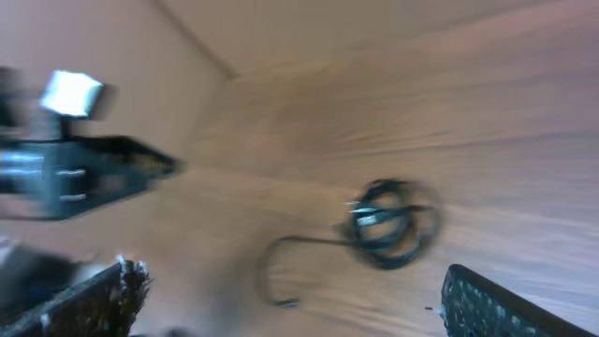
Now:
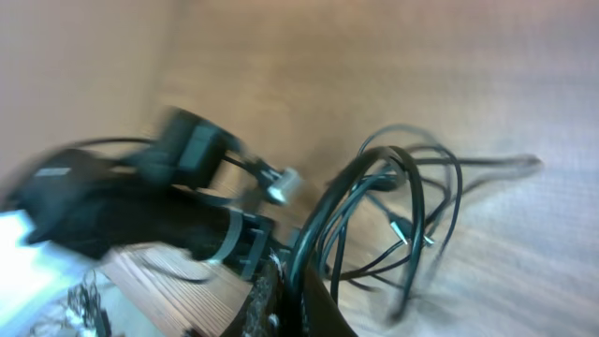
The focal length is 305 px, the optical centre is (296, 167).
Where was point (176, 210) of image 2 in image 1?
moved
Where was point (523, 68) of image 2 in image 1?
[451, 87]
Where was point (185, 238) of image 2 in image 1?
moved
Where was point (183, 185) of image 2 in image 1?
moved
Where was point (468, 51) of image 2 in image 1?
[415, 82]
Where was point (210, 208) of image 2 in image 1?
moved
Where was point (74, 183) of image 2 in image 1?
moved
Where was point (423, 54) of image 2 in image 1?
[385, 88]
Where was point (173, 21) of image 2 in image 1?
[218, 93]
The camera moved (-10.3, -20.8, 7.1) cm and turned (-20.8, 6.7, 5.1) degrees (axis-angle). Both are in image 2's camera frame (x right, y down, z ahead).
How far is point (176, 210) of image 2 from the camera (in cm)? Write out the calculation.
In image 1: it moved, so can't triangulate
Depth ≈ 27.0 cm
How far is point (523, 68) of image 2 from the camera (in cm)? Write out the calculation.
In image 1: (451, 87)
Lens distortion: small
Without the rotation = (451, 87) rotated by (20.8, -6.7, -5.1) degrees = (419, -56)
Parallax in y = -56 - 68 = -124 px
Pixels from centre = -56 - 167 = -223 px
Depth = (focal length · move down - pixels from centre · move ahead) / parallax = (305 · (-20.8) - (-223) · 7.1) / (-124) = (-6344 - (-1583.3)) / (-124) = -4760.7 / (-124) = 38.4 cm
